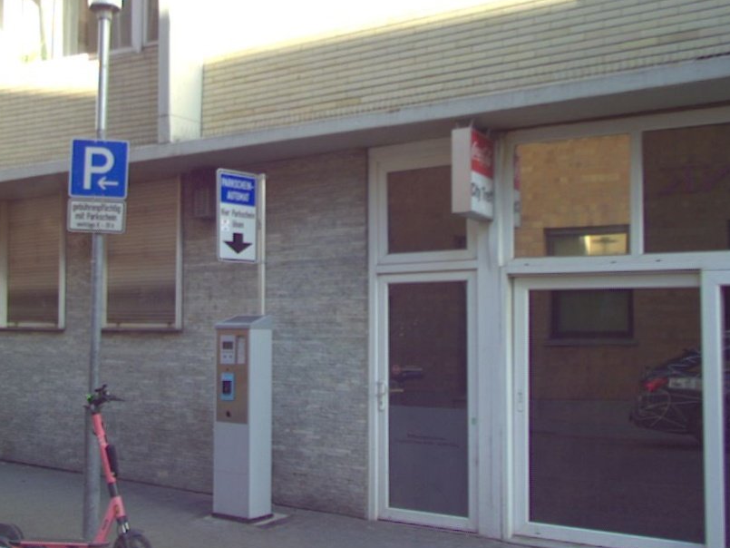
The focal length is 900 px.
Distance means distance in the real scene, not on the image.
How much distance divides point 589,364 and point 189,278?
3.76 m

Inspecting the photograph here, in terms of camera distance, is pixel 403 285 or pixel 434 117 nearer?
pixel 434 117

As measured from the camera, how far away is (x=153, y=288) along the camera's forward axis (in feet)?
29.8

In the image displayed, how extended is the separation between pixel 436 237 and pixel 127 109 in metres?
3.68

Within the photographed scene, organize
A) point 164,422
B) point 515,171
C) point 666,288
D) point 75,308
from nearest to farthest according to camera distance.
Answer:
point 666,288 < point 515,171 < point 164,422 < point 75,308

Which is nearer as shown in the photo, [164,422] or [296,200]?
[296,200]

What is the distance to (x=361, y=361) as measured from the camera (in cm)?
761

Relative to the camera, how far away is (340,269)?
7763mm

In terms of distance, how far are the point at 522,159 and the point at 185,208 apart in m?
3.34

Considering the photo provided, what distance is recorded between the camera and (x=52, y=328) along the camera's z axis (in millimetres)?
9935

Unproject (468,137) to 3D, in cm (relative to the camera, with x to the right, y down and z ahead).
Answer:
(73, -96, 680)

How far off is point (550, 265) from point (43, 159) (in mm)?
5509

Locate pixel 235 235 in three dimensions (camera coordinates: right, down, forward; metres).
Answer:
(-1.09, -0.32, 7.52)

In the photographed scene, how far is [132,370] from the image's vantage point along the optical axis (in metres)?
9.06

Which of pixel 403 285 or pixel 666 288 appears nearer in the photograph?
pixel 666 288

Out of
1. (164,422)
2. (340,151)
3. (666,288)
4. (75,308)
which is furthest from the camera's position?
(75,308)

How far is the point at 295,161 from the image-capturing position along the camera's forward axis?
7983 mm

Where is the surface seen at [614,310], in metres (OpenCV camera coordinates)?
(1.76, 0.26, 6.89)

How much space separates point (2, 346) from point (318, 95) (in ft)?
16.8

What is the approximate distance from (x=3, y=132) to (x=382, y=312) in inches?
197

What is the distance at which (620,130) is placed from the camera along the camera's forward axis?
6.91 meters

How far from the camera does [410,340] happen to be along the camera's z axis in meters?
7.51

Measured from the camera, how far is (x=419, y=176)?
7.54m
